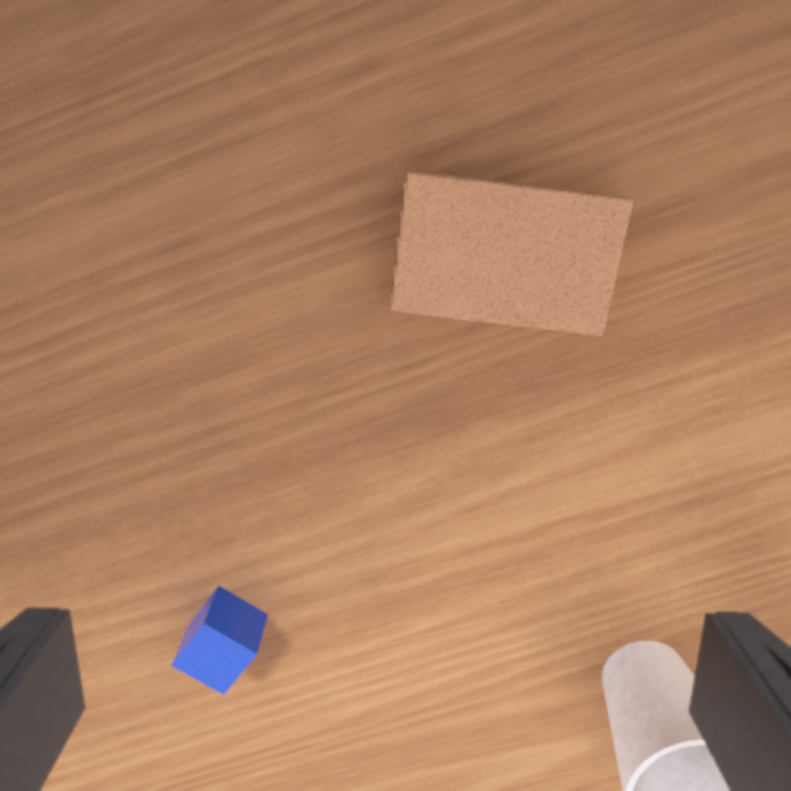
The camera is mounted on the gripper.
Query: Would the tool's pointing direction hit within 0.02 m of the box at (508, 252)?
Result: no
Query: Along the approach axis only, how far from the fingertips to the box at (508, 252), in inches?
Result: 10 in.
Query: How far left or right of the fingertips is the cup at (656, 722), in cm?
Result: It comes to 13 cm to the right.
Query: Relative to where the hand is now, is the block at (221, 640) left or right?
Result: Left for the block at (221, 640).
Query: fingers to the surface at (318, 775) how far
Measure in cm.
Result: The fingertips are 42 cm from the surface at (318, 775).
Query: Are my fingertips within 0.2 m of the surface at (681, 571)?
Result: no
